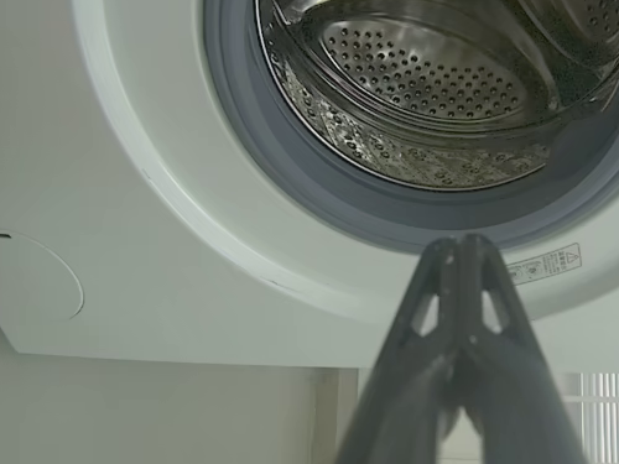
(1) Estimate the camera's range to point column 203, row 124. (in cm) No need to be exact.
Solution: About 51cm from the camera.
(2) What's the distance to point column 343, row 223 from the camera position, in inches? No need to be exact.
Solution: The depth is 21in.
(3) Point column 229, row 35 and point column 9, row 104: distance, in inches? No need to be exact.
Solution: roughly 7in
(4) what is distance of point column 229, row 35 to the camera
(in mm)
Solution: About 461mm from the camera.
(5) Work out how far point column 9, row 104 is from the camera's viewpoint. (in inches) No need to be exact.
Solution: About 21in from the camera.
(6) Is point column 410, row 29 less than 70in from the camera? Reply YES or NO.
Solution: YES
